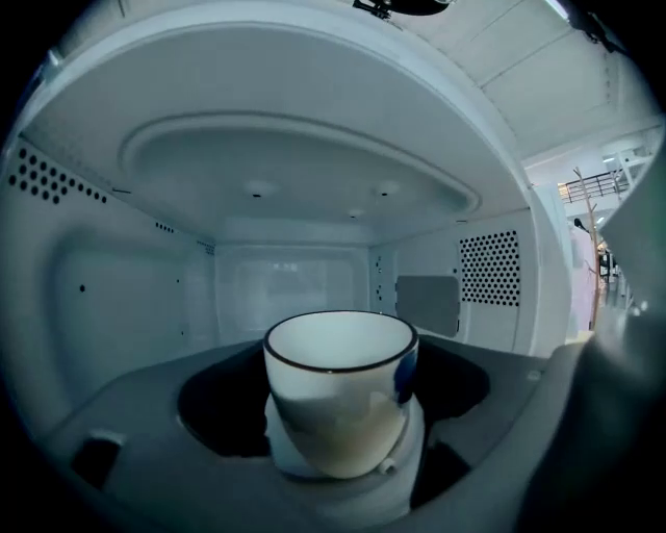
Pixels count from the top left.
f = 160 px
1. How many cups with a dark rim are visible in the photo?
There is one cup with a dark rim.
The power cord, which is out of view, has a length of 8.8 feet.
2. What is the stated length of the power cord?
8.8 feet.
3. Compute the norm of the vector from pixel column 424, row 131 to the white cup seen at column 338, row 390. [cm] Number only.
13.9
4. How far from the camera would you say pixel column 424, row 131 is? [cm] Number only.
6.9
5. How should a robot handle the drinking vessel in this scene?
Grip it gently and keep it upright.
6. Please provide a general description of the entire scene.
The view shows the pale interior of what appears to be a microwave oven, with groups of small perforations in its side walls. A white cup with a dark rim is positioned in front of the camera, near the gripper. A bright room is partly visible beyond the opening on the right.
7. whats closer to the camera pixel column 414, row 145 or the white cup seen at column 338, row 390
white cup seen at column 338, row 390
